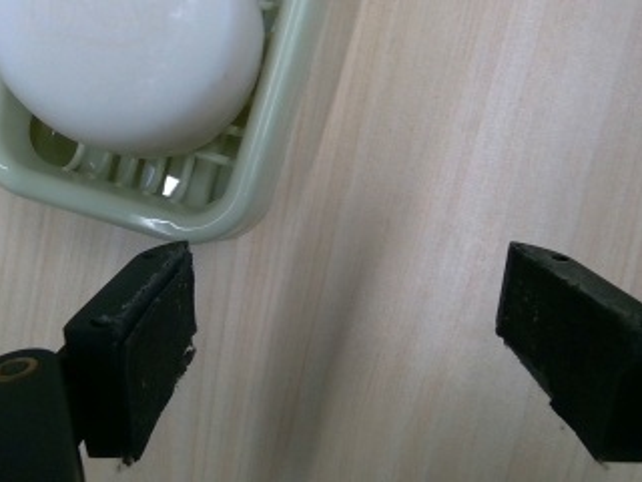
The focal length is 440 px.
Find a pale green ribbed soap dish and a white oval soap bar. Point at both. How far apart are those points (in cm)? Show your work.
Pale green ribbed soap dish: pixel (139, 201), depth: about 12.5 cm
White oval soap bar: pixel (129, 71), depth: about 10.0 cm
Offset in the image plane: about 2.9 cm
Depth offset = 12.5 - 10.0 = 2.5 cm
Distance = sqrt(offset in the image plane^2 + depth offset^2) = sqrt(2.9^2 + 2.5^2) = 3.8 cm
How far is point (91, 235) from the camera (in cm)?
15.7
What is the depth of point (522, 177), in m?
0.151
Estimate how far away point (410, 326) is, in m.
0.157
